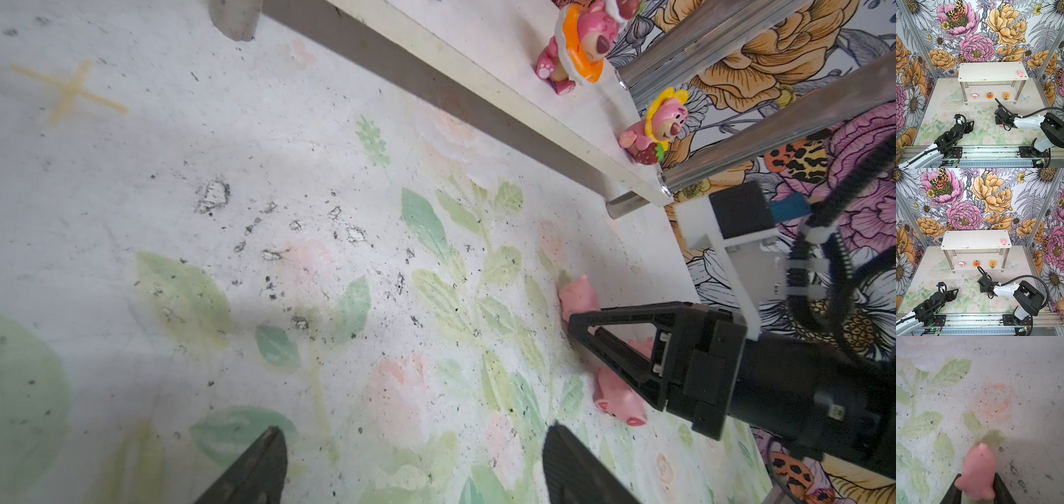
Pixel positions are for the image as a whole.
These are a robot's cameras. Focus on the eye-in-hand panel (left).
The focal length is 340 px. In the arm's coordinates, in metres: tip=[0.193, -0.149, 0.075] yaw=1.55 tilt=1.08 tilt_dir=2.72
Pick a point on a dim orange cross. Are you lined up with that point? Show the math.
Dim orange cross: pixel (68, 89)
Spot straight below the gripper: (320, 449)
Error right in the image ≈ -0.119 m
Error up in the image ≈ 0.116 m
Image right, in the arm's axes = (cos(yaw), sin(yaw)) = (cos(1.55), sin(1.55)) = (0.021, 1.000)
Image up, in the arm's axes = (-sin(yaw), cos(yaw)) = (-1.000, 0.021)
Move = error right × image right + error up × image up = -0.119 × (0.021, 1.000) + 0.116 × (-1.000, 0.021) = (-0.118, -0.117) m
Target = tip + move = (0.193, -0.149) + (-0.118, -0.117) = (0.075, -0.266) m
Distance to move = √((-0.118)² + (-0.117)²) = 0.166 m
Lined up (within 0.02 m)? 0.166 ≥ 0.02, so no
